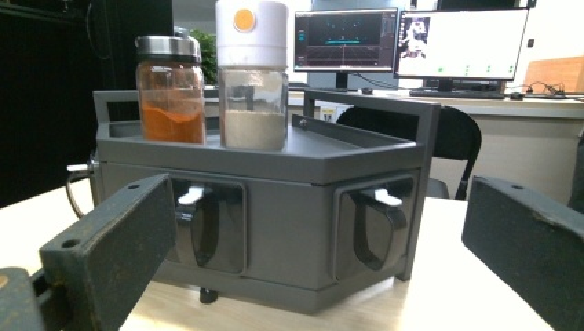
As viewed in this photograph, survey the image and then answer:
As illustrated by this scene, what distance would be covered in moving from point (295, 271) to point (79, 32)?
67.05 inches

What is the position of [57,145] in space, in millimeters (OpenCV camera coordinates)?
(-1092, -98, 1389)

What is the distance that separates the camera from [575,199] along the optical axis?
1.08m

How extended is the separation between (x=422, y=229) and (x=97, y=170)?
0.39m

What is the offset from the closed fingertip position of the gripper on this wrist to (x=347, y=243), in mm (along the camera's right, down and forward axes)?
(34, 50, 115)

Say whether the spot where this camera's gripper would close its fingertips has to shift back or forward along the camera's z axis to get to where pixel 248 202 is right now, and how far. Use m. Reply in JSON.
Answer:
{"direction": "forward", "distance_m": 0.114}

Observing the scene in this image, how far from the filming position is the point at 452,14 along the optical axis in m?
1.53

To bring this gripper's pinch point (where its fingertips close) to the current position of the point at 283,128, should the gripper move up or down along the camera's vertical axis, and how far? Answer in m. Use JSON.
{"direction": "up", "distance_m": 0.041}

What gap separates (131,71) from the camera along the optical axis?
149.1 cm

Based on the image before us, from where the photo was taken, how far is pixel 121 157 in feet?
0.80

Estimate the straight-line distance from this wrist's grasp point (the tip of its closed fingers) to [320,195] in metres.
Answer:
0.10

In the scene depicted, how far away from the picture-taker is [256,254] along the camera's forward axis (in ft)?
0.77

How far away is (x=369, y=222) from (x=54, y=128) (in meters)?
1.64

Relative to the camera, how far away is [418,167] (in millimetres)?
252

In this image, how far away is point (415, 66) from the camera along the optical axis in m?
1.66

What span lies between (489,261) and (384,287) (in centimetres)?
22.5

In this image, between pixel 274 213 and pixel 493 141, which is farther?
pixel 493 141

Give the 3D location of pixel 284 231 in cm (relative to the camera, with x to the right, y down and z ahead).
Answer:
(-0.5, 4.8, 22.4)

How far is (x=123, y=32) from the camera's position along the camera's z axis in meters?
1.44

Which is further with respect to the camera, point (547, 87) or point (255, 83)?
point (547, 87)

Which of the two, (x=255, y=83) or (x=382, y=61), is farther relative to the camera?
(x=382, y=61)

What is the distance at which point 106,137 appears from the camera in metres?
0.25

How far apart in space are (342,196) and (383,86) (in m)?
1.84

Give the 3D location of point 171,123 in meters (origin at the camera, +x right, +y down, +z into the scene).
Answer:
(-0.112, -0.041, 0.282)

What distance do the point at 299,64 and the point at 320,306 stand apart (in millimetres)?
1824
